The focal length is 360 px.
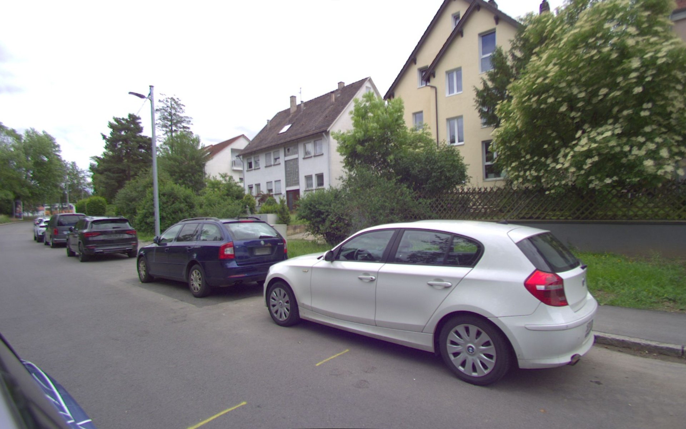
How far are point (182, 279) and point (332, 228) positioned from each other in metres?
5.22

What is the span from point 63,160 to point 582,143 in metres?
96.9

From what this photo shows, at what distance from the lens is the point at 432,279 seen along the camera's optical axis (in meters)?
4.33

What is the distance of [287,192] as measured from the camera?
3367 centimetres

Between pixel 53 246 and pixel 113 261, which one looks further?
pixel 53 246

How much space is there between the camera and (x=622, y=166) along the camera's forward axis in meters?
7.54

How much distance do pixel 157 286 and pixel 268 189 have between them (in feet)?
93.0

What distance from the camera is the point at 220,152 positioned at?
52.6 metres

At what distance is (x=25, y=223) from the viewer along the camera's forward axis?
7425 cm

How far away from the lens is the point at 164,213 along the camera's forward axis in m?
22.7

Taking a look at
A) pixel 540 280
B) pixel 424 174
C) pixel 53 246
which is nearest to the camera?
pixel 540 280

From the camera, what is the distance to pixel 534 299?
293 cm

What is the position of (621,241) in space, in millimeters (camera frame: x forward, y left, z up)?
(8756, -6963, -677)

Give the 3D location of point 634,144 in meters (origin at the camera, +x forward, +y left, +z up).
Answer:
(7.72, -6.43, 1.44)

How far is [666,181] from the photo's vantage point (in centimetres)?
737

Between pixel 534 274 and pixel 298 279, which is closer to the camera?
pixel 534 274

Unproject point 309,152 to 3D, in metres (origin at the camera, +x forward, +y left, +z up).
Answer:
(31.14, 2.44, 5.20)

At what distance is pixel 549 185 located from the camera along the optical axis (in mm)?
9490

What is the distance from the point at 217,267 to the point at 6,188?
276ft

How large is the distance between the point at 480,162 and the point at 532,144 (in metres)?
11.4

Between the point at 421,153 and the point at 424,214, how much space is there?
16.2 ft

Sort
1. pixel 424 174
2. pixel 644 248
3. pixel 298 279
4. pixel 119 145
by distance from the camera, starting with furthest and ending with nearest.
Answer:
pixel 119 145
pixel 424 174
pixel 644 248
pixel 298 279

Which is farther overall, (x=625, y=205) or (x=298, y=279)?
(x=625, y=205)
